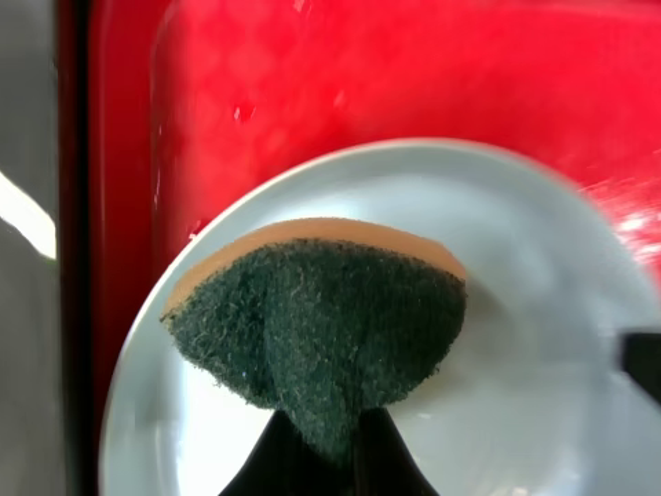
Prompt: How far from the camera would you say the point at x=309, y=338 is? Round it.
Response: 8 cm.

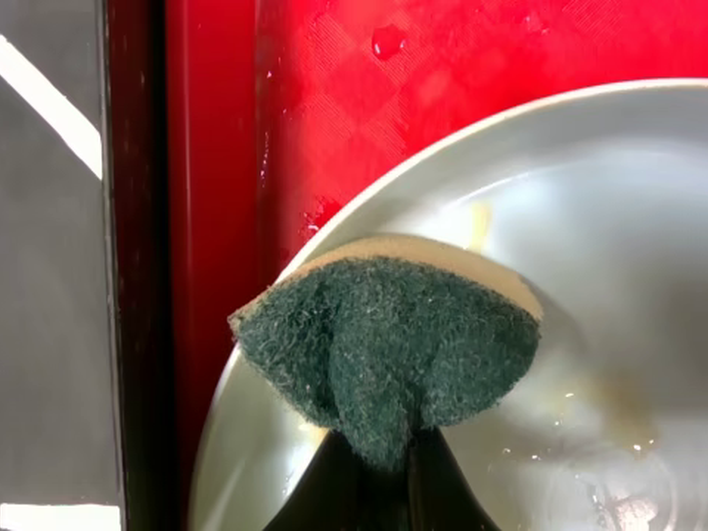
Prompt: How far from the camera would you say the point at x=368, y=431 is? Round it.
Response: 8 cm.

